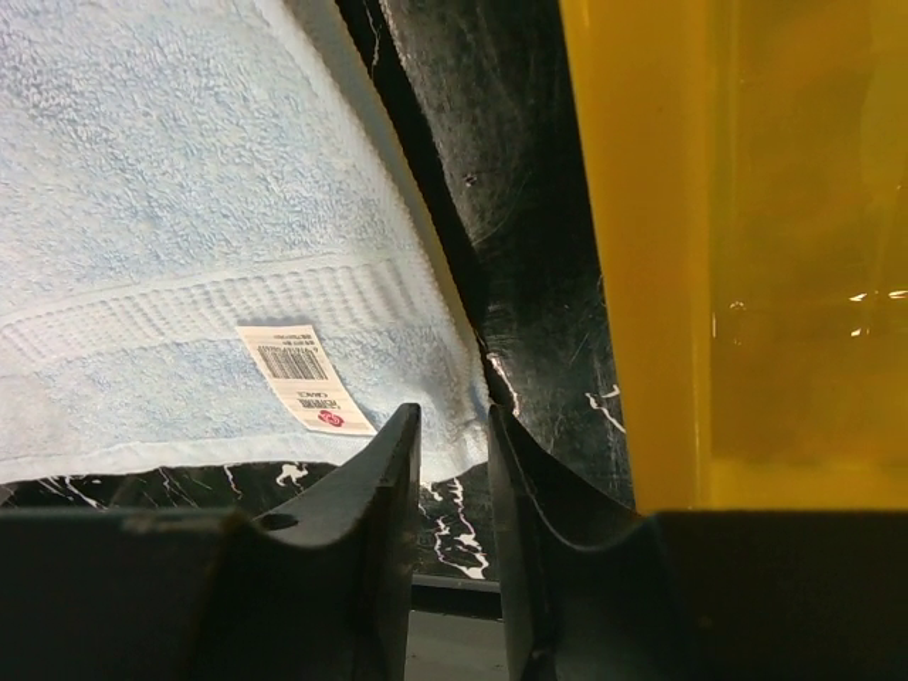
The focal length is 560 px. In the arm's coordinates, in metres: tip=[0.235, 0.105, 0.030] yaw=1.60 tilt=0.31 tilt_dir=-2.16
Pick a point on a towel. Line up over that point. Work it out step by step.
Towel: at (206, 180)
Spot straight below the gripper: (467, 378)
Error right in the image ~ -0.067 m
Error up in the image ~ 0.054 m
Image right, in the arm's axes = (cos(yaw), sin(yaw)) = (cos(1.60), sin(1.60)) = (-0.029, 1.000)
Image up, in the arm's axes = (-sin(yaw), cos(yaw)) = (-1.000, -0.029)
Move = error right * image right + error up * image up = -0.067 * (-0.029, 1.000) + 0.054 * (-1.000, -0.029) = (-0.052, -0.069) m
Target = tip + move = (0.235, 0.105) + (-0.052, -0.069) = (0.183, 0.036) m
Distance to move = sqrt((-0.052)**2 + (-0.069)**2) = 0.086 m
Lined up before the move (within 0.02 m)? 0.086 >= 0.02, so no
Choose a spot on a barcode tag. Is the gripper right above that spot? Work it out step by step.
Barcode tag: at (288, 353)
Spot straight below the gripper: (467, 378)
Error right in the image ~ -0.057 m
Error up in the image ~ -0.001 m
Image right, in the arm's axes = (cos(yaw), sin(yaw)) = (cos(1.60), sin(1.60)) = (-0.029, 1.000)
Image up, in the arm's axes = (-sin(yaw), cos(yaw)) = (-1.000, -0.029)
Move = error right * image right + error up * image up = -0.057 * (-0.029, 1.000) + (-0.001) * (-1.000, -0.029) = (0.003, -0.057) m
Target = tip + move = (0.235, 0.105) + (0.003, -0.057) = (0.238, 0.048) m
Distance to move = sqrt(0.003**2 + (-0.057)**2) = 0.057 m
Lined up (within 0.02 m)? 0.057 >= 0.02, so no
